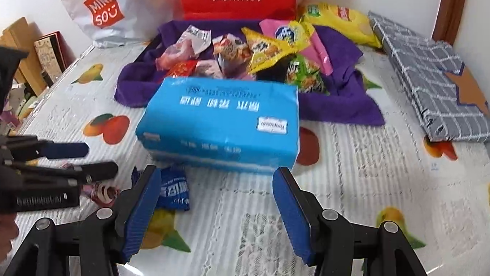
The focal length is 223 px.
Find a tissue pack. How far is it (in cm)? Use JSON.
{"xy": [222, 120], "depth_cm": 19.9}
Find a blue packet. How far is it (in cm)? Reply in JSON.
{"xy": [173, 188], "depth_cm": 20.3}
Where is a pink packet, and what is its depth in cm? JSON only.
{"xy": [100, 190], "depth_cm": 19.5}
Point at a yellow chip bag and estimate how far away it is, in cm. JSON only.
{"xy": [337, 19], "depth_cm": 36.9}
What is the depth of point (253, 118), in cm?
19.5
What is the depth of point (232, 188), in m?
0.21
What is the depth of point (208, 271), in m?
0.15
